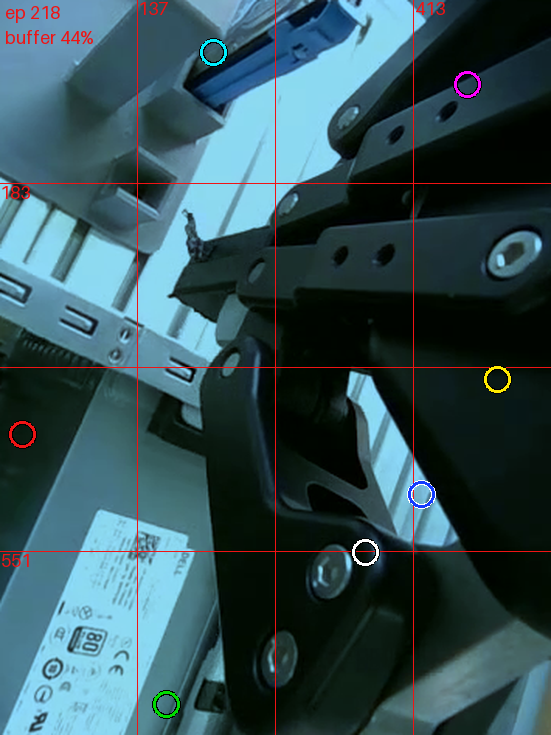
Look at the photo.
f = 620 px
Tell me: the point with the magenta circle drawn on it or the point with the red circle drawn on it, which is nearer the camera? point with the magenta circle drawn on it
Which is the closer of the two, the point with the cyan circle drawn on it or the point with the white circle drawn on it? point with the white circle drawn on it
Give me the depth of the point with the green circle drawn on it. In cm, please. 22.8
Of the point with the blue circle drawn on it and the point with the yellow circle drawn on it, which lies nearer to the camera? point with the yellow circle drawn on it
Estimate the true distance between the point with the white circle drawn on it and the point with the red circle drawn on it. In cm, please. 20.7
